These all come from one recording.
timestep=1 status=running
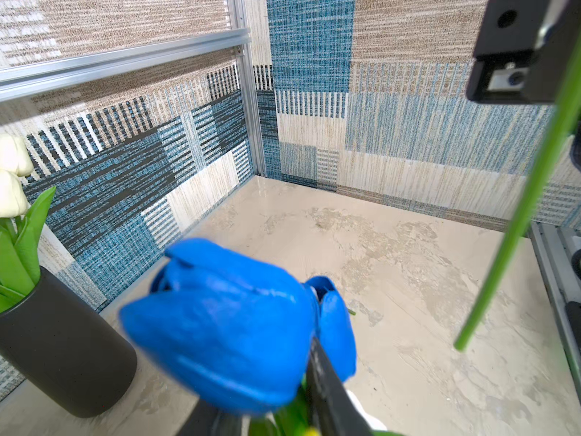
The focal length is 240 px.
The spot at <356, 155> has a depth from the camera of 694mm.
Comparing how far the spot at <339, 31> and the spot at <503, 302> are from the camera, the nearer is the spot at <503, 302>.
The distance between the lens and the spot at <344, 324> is 98mm.
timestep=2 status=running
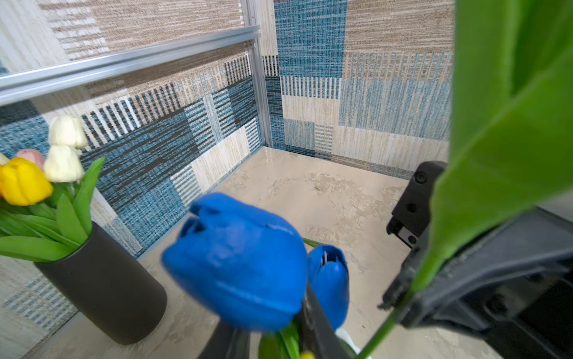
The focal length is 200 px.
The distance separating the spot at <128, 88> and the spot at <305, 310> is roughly 522mm.
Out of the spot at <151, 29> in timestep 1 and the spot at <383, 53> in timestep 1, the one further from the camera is the spot at <383, 53> in timestep 1.
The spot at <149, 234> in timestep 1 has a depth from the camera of 554mm.
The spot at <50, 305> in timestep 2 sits 373mm from the camera.
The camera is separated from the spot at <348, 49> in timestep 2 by 561mm.
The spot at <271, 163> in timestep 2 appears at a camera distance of 743mm.
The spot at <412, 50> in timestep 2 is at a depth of 502mm.
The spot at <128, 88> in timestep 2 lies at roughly 404mm from the camera.
